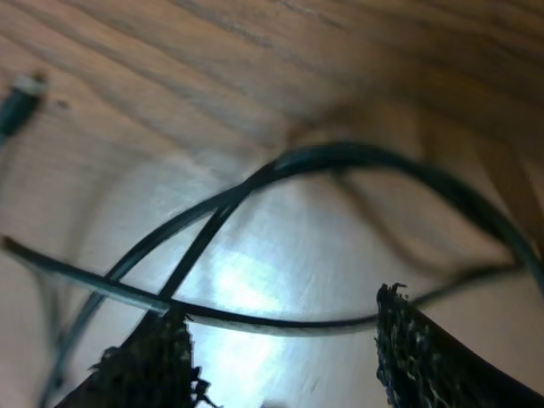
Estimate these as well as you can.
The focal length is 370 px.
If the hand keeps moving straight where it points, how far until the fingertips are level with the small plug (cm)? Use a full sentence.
Along the tool axis, the small plug sits beyond the tool tip by 9.0 centimetres.
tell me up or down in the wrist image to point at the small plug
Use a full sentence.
Aiming the end effector at the small plug requires, in the camera image, a move up.
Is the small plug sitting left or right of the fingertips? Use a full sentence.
Relative to the gripper, the small plug is on the left.
